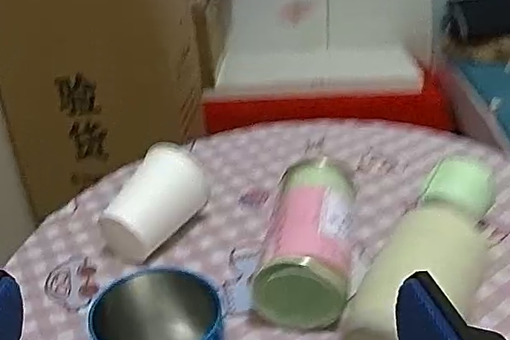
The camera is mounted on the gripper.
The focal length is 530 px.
[request] Wedging a spacer between the white paper cup near (169, 187) and the pink canister near (308, 245), should it be placed just right or left of the white paper cup near (169, 187) in the image?
[reply] right
[request] A robot computes the horizontal offset from the pink canister near (308, 245) to the white paper cup near (169, 187) in image pixels, with x increasing rightward. Is that offset positive or negative?
[reply] negative
